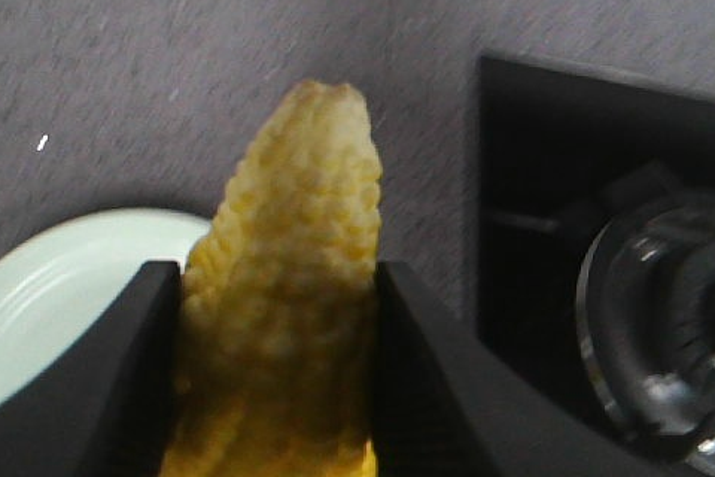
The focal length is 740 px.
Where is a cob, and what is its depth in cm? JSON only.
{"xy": [276, 319], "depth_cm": 10.1}
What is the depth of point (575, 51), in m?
0.504
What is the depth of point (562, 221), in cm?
44.7
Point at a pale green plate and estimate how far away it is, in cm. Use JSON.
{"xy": [45, 292], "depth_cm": 37.6}
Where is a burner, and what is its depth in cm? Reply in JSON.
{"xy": [668, 273], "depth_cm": 41.8}
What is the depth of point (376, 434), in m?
0.111
